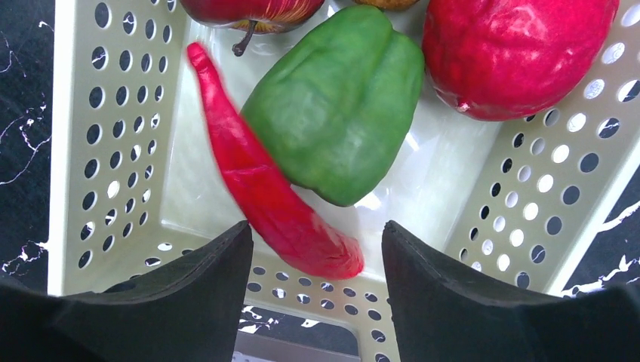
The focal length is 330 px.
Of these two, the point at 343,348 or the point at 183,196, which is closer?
the point at 343,348

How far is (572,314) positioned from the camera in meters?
0.04

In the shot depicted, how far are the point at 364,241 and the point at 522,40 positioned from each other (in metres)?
0.14

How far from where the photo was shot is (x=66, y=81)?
111mm

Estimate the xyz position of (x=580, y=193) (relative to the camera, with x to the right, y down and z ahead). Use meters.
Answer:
(0.108, 0.004, 0.135)

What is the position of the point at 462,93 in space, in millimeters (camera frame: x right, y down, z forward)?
(61, -39, 140)

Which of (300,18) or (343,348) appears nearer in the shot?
(300,18)

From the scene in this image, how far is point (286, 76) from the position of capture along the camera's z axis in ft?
0.42

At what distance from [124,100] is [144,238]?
0.287 ft

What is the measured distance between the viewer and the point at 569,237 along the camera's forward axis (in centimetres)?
13.5

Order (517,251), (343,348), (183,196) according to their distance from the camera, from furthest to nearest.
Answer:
(183,196), (343,348), (517,251)

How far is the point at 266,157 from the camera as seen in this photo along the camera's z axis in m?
0.13

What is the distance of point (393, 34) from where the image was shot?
14.2cm

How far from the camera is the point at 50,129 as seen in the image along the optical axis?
19.8 centimetres

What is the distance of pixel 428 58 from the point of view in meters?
0.15

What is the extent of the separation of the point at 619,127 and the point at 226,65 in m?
0.18

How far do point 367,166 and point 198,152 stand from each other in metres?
0.11

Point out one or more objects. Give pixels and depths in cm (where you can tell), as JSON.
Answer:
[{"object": "red chili", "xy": [264, 188], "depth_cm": 13.1}, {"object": "pale green basket", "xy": [114, 151], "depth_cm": 14.6}, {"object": "apple", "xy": [253, 8]}, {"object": "green pepper", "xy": [340, 105], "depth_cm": 13.0}, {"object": "dark red round fruit", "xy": [521, 52], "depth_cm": 12.1}]
